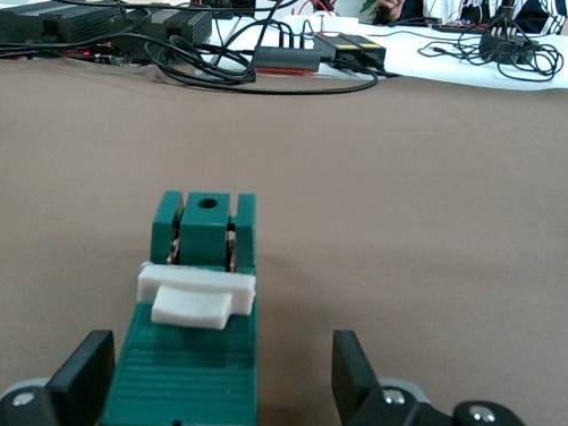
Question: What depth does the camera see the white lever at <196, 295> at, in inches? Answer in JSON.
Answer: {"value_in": 5.6}

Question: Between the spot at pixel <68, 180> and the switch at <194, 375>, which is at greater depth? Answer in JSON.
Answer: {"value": "spot at pixel <68, 180>"}

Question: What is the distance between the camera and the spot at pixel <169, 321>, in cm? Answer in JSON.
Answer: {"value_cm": 13.6}

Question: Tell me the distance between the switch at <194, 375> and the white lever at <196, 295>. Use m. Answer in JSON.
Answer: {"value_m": 0.025}

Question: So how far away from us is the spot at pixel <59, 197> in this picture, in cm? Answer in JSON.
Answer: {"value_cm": 27.3}

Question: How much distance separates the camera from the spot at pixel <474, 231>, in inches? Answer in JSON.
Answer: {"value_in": 10.9}

